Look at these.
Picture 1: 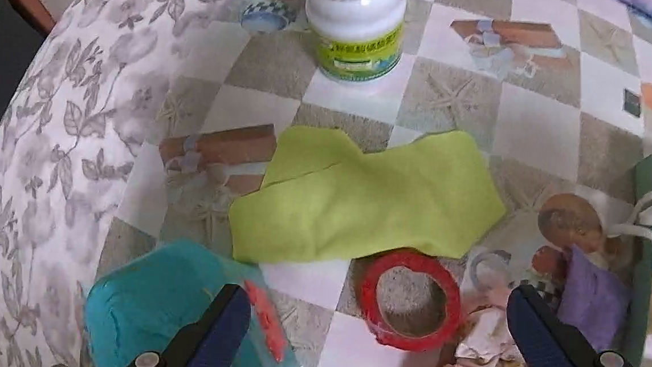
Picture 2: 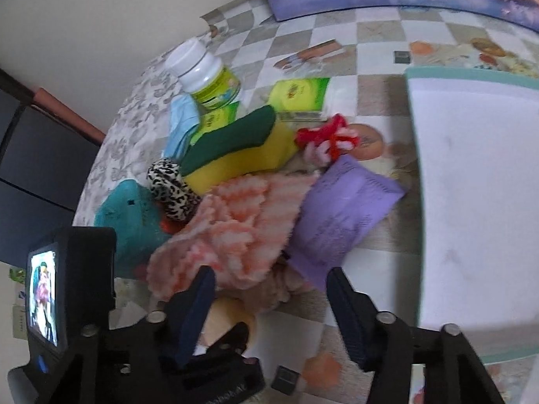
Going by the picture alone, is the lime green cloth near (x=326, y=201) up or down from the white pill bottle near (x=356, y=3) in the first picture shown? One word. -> Down
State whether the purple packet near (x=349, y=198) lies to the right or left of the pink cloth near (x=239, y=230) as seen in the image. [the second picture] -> Right
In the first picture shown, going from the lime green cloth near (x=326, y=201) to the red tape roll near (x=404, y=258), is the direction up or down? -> Down
